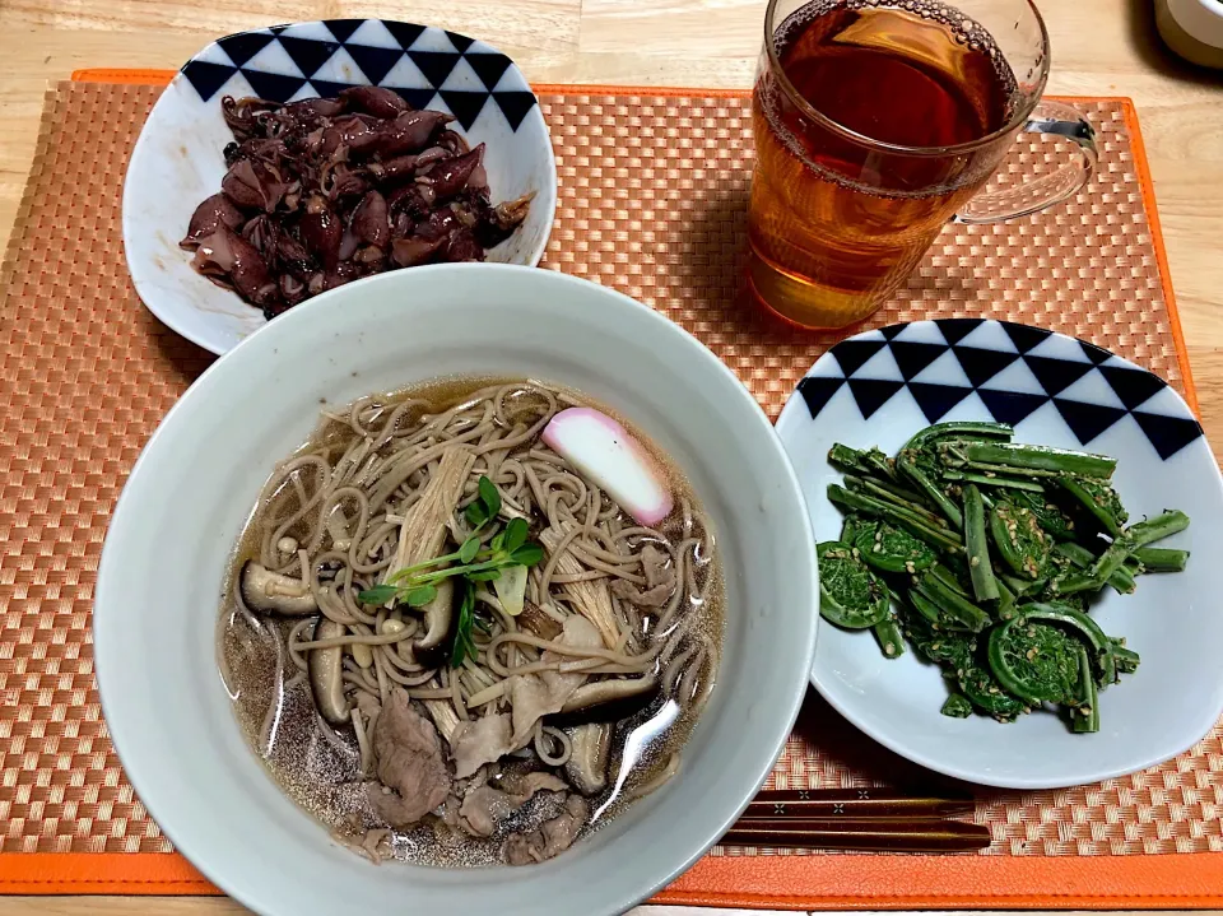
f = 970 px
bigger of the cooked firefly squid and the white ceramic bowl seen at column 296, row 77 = the white ceramic bowl
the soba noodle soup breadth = 0.15 meters
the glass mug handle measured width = 0.03 meters
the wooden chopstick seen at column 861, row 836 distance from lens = 0.31 meters
